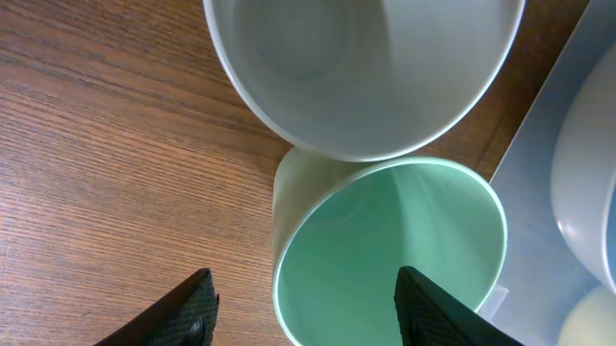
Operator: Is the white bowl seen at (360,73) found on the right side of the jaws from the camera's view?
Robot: Yes.
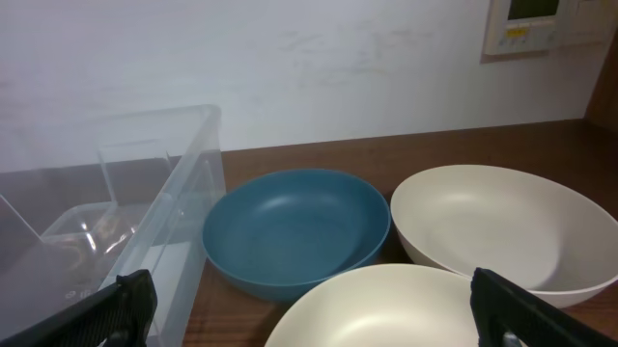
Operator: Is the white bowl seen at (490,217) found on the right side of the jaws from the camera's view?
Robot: Yes.
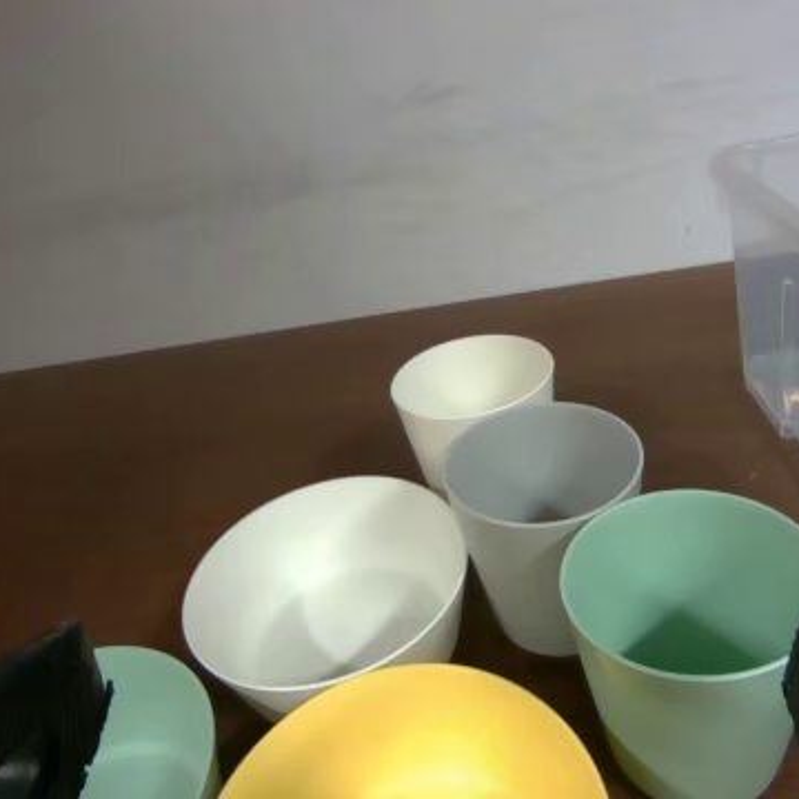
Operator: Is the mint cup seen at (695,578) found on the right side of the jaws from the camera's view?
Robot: Yes.
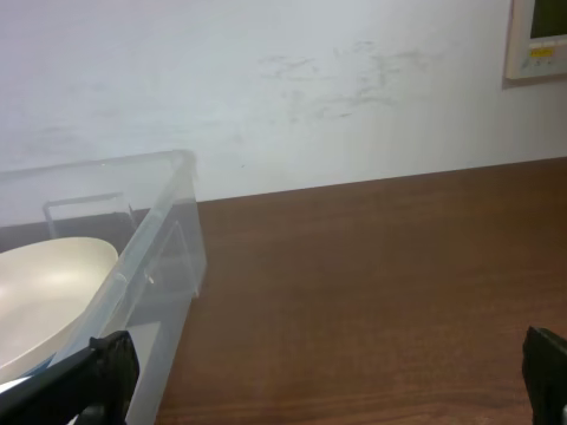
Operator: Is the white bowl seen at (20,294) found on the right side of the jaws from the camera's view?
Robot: No.
